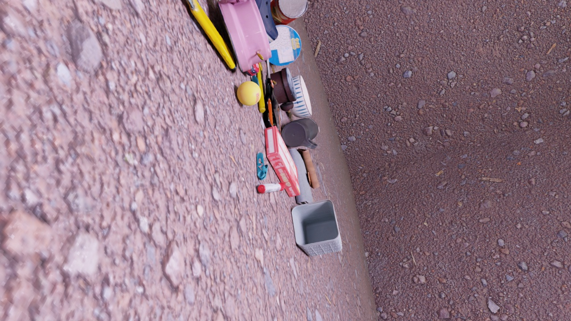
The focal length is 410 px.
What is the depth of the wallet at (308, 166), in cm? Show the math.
Opposite edges: (303, 149), (316, 188)
Actual span across the line of sight ≈ 11.0 cm
Span in the image = √((316 − 303)² + (188 − 149)²) = 41 px
Depth = focal length × actual span / span in the image = 410 × 11.0 / 41 = 110.0 cm
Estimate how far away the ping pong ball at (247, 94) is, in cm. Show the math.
Opposite edges: (236, 93), (261, 93)
Actual span across the line of sight ≈ 4.1 cm
Span in the image = 261 − 236 = 25 px
Depth = focal length × actual span / span in the image = 410 × 4.1 / 25 = 67.2 cm
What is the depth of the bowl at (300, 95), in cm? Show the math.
Opposite edges: (299, 75), (299, 118)
Actual span across the line of sight ≈ 11.8 cm
Span in the image = 118 − 75 = 43 px
Depth = focal length × actual span / span in the image = 410 × 11.8 / 43 = 112.5 cm
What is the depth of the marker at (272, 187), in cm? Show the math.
Opposite edges: (256, 189), (285, 186)
Actual span across the line of sight ≈ 5.0 cm
Span in the image = √((285 − 256)² + (189 − 186)²) = 29 px
Depth = focal length × actual span / span in the image = 410 × 5.0 / 29 = 70.7 cm
